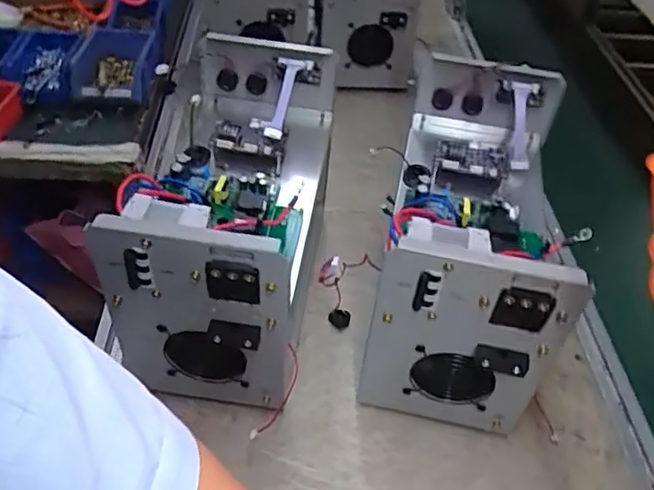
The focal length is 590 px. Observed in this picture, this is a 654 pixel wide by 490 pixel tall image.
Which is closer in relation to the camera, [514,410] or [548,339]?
[548,339]

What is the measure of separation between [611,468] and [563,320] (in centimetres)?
25.5

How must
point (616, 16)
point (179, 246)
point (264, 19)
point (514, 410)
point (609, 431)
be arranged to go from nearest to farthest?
point (179, 246), point (514, 410), point (609, 431), point (264, 19), point (616, 16)

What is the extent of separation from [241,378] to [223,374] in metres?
0.02

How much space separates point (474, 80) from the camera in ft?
2.48

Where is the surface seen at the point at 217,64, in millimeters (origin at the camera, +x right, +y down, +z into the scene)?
(-145, -239, 776)

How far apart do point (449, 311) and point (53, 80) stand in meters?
0.88

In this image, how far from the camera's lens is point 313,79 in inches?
30.02

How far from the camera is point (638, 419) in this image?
74.5 centimetres

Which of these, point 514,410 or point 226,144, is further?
point 226,144

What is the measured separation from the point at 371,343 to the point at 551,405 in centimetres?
26.5

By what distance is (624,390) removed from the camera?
0.76 meters

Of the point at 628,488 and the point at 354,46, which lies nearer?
the point at 628,488

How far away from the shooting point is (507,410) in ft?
2.09

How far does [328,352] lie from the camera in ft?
2.50

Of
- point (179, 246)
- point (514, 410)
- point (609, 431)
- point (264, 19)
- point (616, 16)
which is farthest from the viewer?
point (616, 16)

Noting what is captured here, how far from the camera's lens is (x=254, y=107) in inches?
32.13

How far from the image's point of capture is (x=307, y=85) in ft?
2.54

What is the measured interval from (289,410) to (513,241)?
32.5 centimetres

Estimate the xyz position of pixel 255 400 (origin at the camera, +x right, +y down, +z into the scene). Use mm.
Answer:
(-82, 178, 670)

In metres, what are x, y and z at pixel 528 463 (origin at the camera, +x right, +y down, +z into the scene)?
(0.229, 0.249, 0.667)

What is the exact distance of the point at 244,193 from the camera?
0.64m

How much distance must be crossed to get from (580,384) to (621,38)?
1.12 metres
